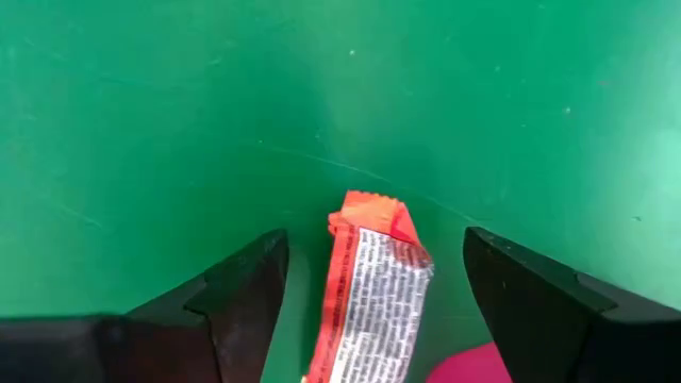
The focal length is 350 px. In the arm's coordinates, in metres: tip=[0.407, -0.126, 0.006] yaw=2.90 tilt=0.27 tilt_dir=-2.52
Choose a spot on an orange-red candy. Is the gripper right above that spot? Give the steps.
Orange-red candy: at (371, 289)
Spot straight below the gripper: (373, 250)
Gap right in the picture ≈ -0.005 m
Gap up in the picture ≈ -0.006 m
Picture right, in the arm's axes = (cos(yaw), sin(yaw)) = (cos(2.90), sin(2.90)) = (-0.971, 0.239)
Picture up, in the arm's axes = (-sin(yaw), cos(yaw)) = (-0.239, -0.971)
Move = gap right * picture right + gap up * picture up = -0.005 * (-0.971, 0.239) + (-0.006) * (-0.239, -0.971) = (0.006, 0.005) m
New position = tip + move = (0.407, -0.126) + (0.006, 0.005) = (0.413, -0.121) m
Length of the move = sqrt(0.006^2 + 0.005^2) = 0.008 m
Lined up (within 0.02 m)? 0.008 < 0.02, so yes
